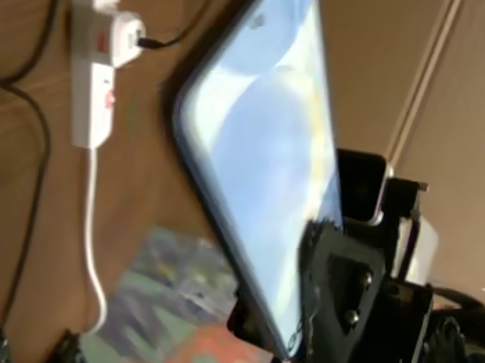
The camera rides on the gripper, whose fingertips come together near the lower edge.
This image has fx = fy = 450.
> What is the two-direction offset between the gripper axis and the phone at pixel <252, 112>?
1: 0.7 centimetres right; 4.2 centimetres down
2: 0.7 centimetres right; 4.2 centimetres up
2
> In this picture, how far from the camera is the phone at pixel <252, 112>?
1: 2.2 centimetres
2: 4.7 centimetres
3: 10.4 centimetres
3
